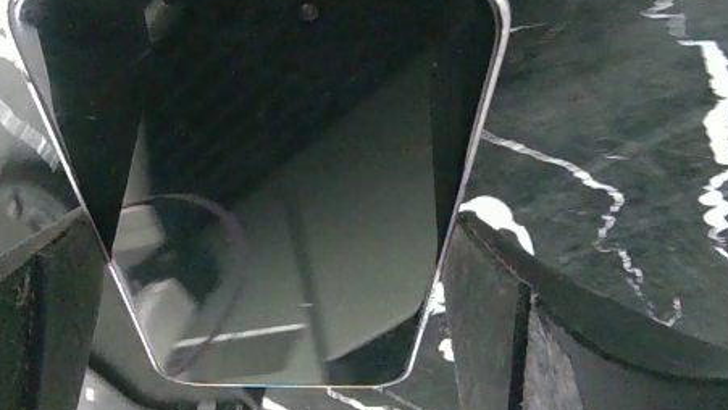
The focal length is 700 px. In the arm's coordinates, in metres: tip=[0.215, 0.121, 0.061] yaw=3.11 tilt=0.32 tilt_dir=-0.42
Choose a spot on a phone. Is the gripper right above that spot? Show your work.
Phone: at (265, 66)
Where the gripper would land: (274, 225)
Error right in the picture ≈ 0.003 m
Error up in the picture ≈ 0.051 m
Picture right, in the arm's axes = (cos(yaw), sin(yaw)) = (cos(3.11), sin(3.11)) = (-1.000, 0.032)
Picture up, in the arm's axes = (-sin(yaw), cos(yaw)) = (-0.032, -1.000)
Move = error right * picture right + error up * picture up = 0.003 * (-1.000, 0.032) + 0.051 * (-0.032, -1.000) = (-0.005, -0.051) m
Goal = tip + move = (0.215, 0.121) + (-0.005, -0.051) = (0.210, 0.070) m
Distance to move = sqrt((-0.005)^2 + (-0.051)^2) = 0.051 m
Lined up (within 0.02 m)? 0.051 >= 0.02, so no
